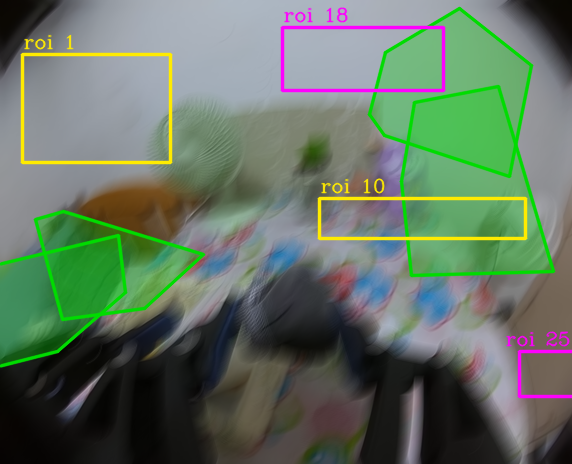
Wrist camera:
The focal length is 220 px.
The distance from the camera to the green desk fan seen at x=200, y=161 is 40.7 cm.
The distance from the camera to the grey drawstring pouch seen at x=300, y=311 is 10.2 cm.
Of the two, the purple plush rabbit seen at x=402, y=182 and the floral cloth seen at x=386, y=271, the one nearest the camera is the floral cloth.
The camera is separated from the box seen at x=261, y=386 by 15.3 cm.
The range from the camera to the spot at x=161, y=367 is 6.0 cm.
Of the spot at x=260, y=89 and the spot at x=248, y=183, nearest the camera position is the spot at x=260, y=89.
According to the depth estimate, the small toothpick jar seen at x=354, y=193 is 54.5 cm from the camera.
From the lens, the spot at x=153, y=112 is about 55.3 cm away.
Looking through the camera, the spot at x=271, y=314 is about 10.5 cm away.
